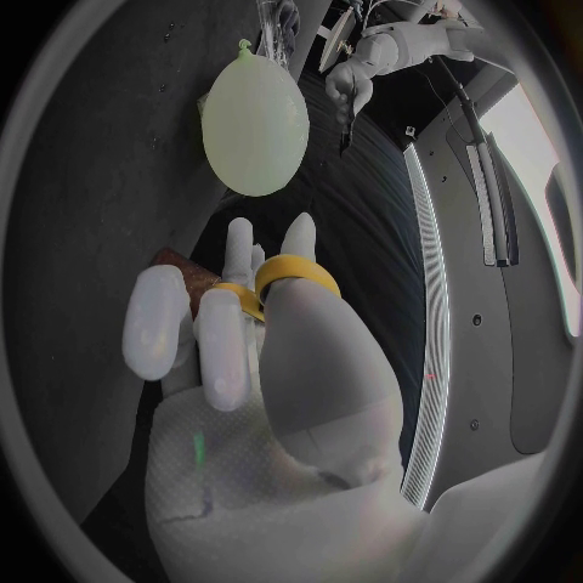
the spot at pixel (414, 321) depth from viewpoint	111 cm
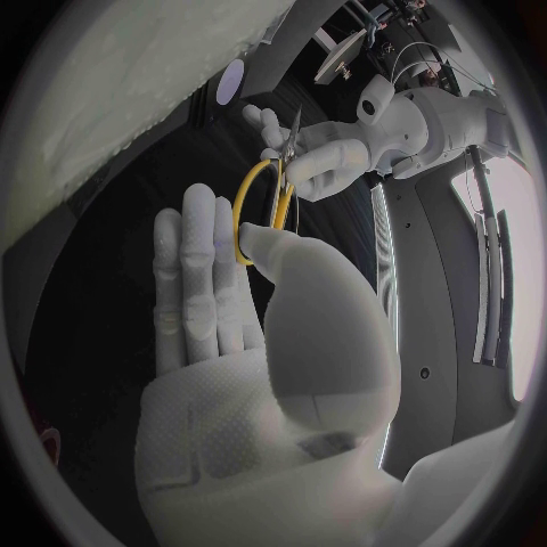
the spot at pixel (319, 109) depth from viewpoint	167 cm
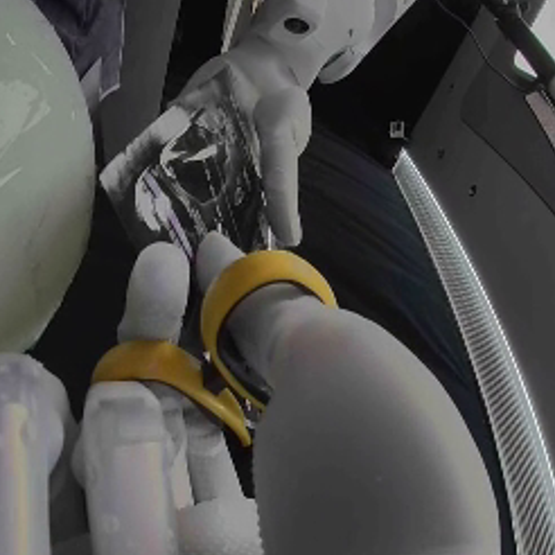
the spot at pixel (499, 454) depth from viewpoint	109 cm
